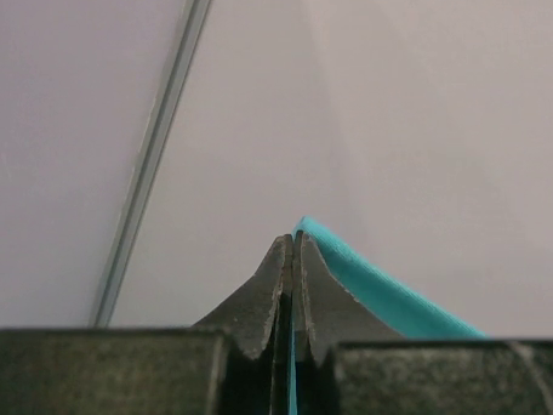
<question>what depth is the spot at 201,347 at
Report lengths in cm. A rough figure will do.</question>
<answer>3 cm</answer>
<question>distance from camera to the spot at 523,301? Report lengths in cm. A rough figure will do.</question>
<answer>78 cm</answer>
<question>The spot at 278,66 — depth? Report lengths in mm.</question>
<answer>727 mm</answer>
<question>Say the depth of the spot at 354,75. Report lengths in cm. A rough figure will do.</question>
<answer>71 cm</answer>
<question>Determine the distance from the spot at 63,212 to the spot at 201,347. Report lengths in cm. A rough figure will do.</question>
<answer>65 cm</answer>
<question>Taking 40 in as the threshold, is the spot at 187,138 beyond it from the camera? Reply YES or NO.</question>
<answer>NO</answer>
